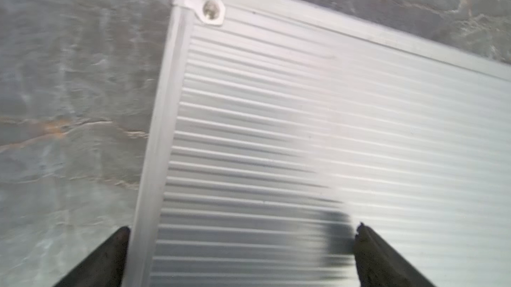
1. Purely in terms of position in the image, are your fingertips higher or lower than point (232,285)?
In the image, the fingertips appear higher than point (232,285).
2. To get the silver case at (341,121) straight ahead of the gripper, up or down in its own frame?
It's up.
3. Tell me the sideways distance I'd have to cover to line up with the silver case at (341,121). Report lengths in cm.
3.8 cm right, roughly.
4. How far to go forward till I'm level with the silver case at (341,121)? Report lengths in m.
Around 0.019 m to go.
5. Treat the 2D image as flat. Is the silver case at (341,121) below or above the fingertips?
In the 2D image, the silver case at (341,121) is above the fingertips.
